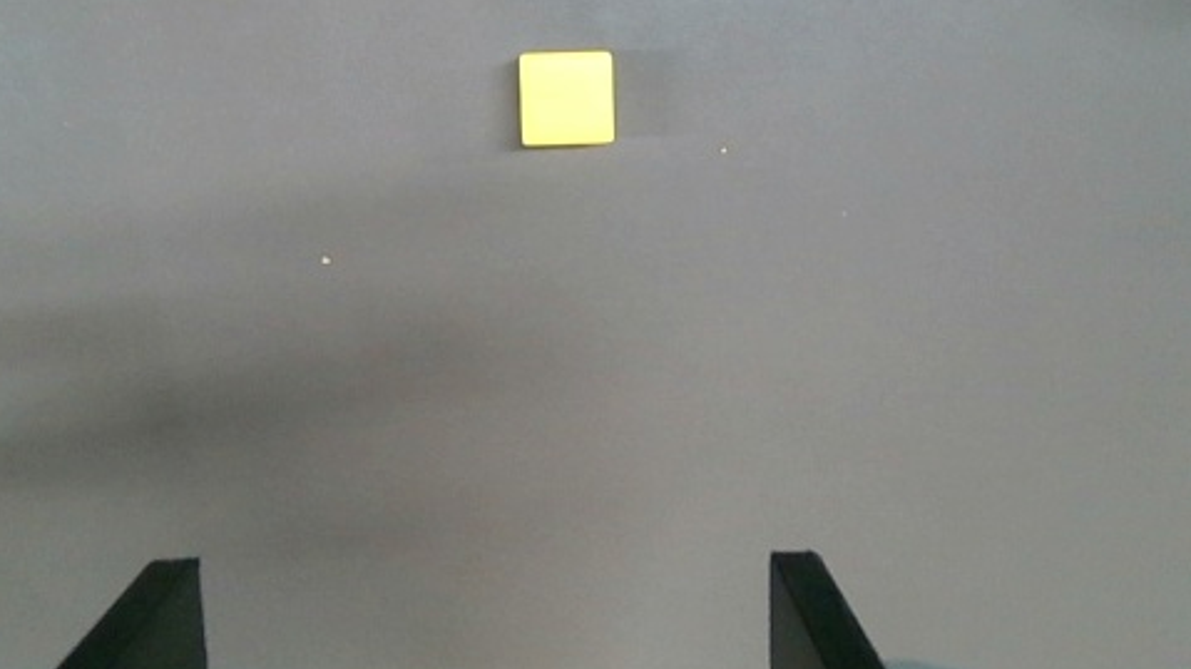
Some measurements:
Q1. How far away does the yellow block sit from the point where this was shot in metres?
A1. 0.517 m.

Q2. Could a parallel gripper set to 0.03 m close around the yellow block? Write 1 for yes and 0 for no.
A2. 0

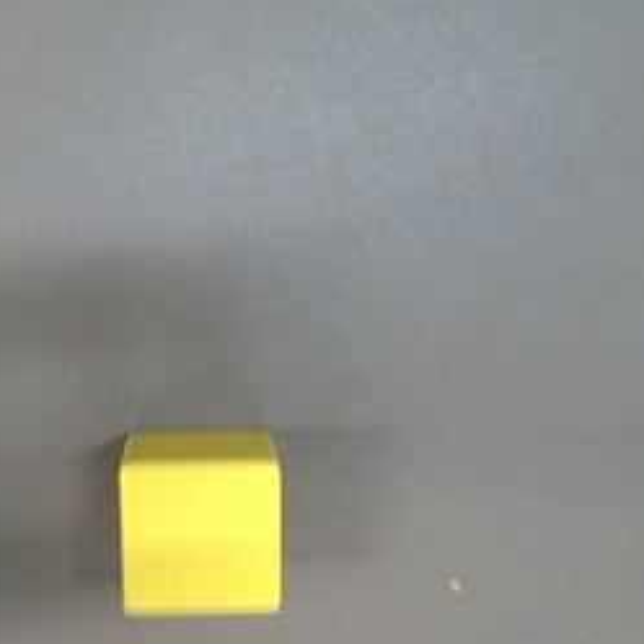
Q3. How far away does the block sit from the point where this was shot in metres?
A3. 0.310 m.

Q4. Could a parallel gripper set to 0.021 m close around the block? Write 1 for yes and 0 for no.
A4. 0

